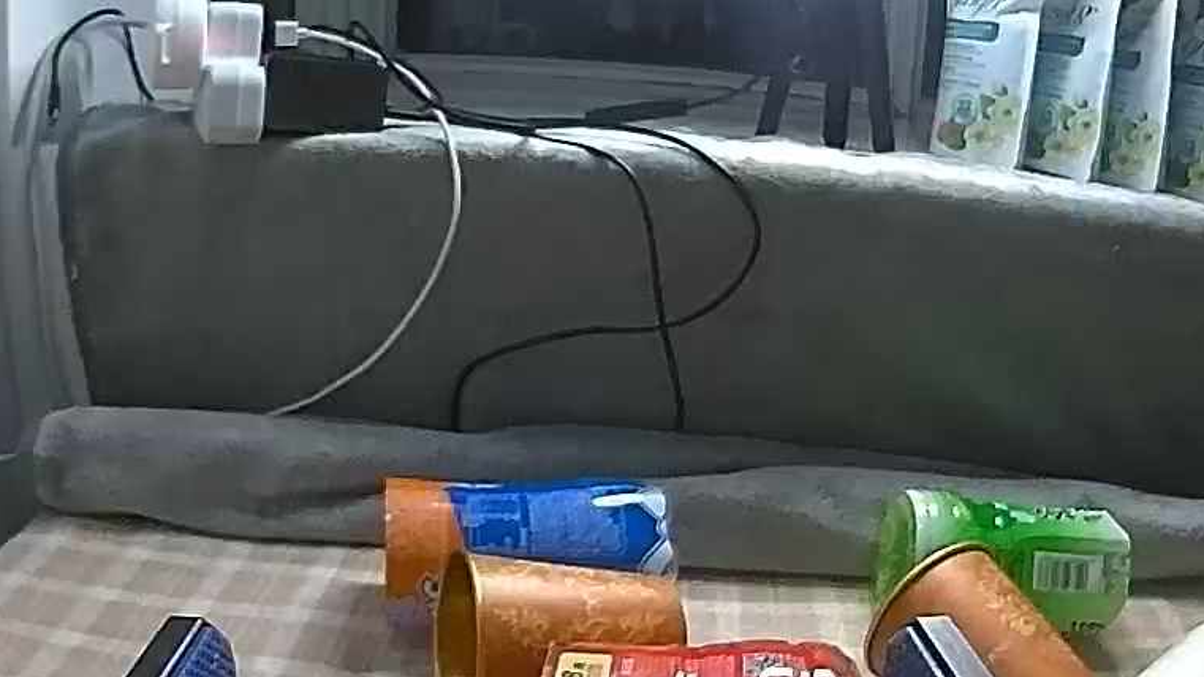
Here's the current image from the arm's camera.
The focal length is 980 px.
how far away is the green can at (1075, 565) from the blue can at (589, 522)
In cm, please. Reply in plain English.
It's about 22.5 cm.
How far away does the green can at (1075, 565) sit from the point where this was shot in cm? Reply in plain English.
Maybe 39.4 cm.
